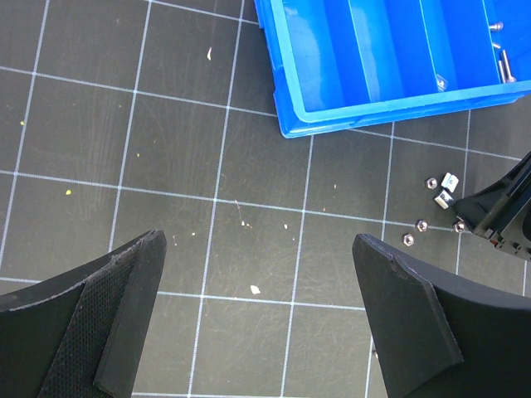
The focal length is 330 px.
Looking at the image, the bright blue rectangular plastic tray seen at (x=357, y=62) is positioned relative to the nut seen at (x=408, y=240) in this vertical direction: up.
In order to be centred horizontally, the nut seen at (x=408, y=240) would have to be shifted to the left.
The correct sideways move for the gripper to avoid the bright blue rectangular plastic tray seen at (x=357, y=62) is to the left.
